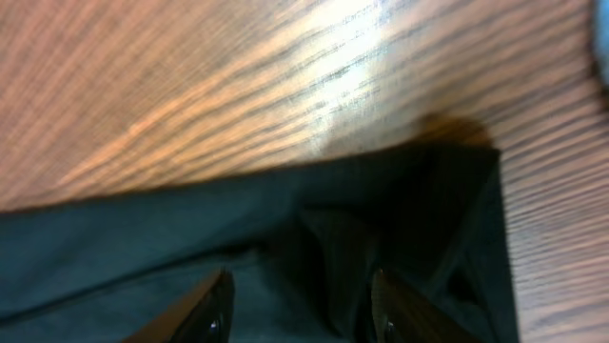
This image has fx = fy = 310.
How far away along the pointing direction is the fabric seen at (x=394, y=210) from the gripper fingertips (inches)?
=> 1.8 in.
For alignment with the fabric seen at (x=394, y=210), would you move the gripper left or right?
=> Right.
